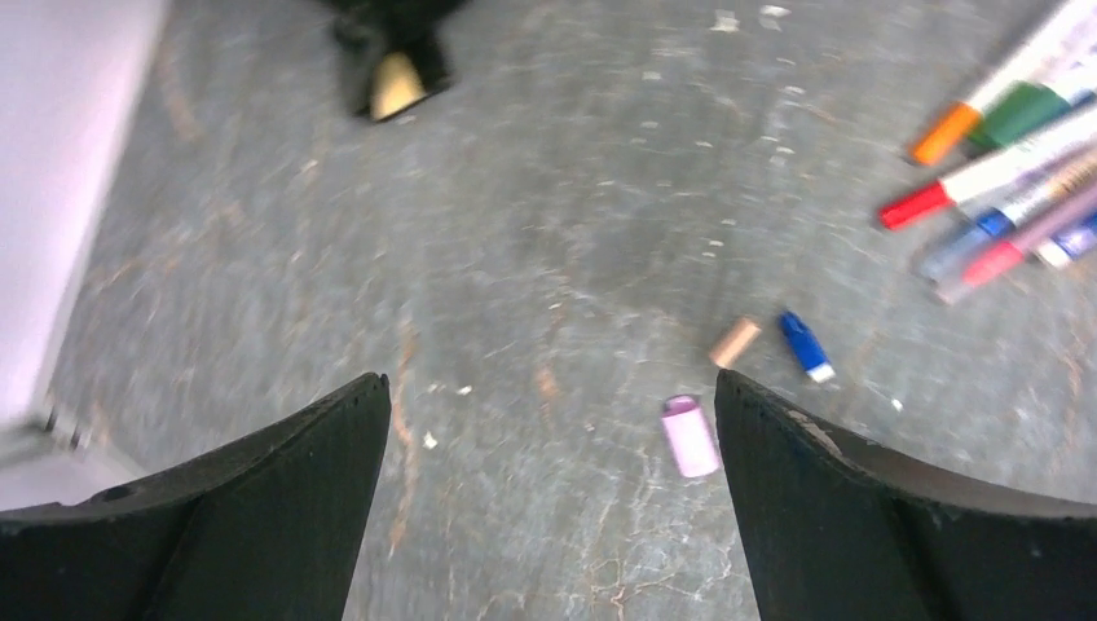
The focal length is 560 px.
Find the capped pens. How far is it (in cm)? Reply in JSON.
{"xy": [1010, 161], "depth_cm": 26.1}
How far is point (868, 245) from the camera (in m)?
0.297
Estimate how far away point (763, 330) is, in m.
0.317
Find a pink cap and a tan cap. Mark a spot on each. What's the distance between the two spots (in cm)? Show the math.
Pink cap: at (688, 439), depth ≈ 32.0 cm
Tan cap: at (736, 342), depth ≈ 31.4 cm
Difference across the image ≈ 6.1 cm
Depth difference = 32.0 - 31.4 = 0.6 cm
Distance = sqrt(difference across the image^2 + depth difference^2) = sqrt(6.1^2 + 0.6^2) = 6.1 cm
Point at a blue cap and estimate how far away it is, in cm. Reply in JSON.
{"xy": [805, 347], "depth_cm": 30.2}
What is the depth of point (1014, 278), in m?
0.281
